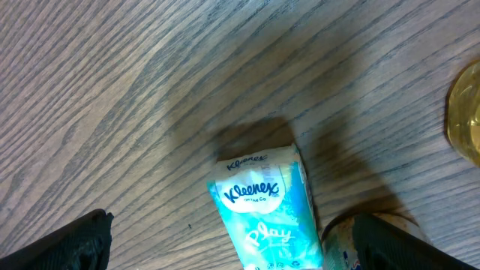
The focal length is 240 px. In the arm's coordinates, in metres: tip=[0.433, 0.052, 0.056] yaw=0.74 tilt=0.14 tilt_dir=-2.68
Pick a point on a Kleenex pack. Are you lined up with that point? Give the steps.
Kleenex pack: pixel (257, 186)
Where the gripper would land: (247, 173)
Offset right in the image: about 0.005 m
Offset up in the image: about -0.006 m
Image right, in the arm's axes = (cos(yaw), sin(yaw)) = (cos(0.74), sin(0.74)) = (0.738, 0.674)
Image up, in the arm's axes = (-sin(yaw), cos(yaw)) = (-0.674, 0.738)
Move = offset right * image right + offset up * image up = 0.005 * (0.738, 0.674) + (-0.006) * (-0.674, 0.738) = (0.008, -0.001) m
Target = tip + move = (0.433, 0.052) + (0.008, -0.001) = (0.441, 0.051) m
Length of the move = sqrt(0.008^2 + (-0.001)^2) = 0.008 m
Lined up (within 0.02 m)? 0.008 < 0.02, so yes
